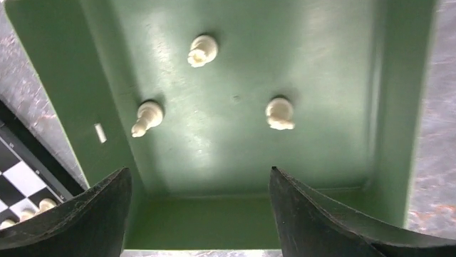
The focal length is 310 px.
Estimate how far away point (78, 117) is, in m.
0.194
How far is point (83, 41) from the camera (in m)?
0.206
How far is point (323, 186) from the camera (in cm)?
24.5
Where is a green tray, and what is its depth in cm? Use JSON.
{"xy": [319, 31], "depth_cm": 19.0}
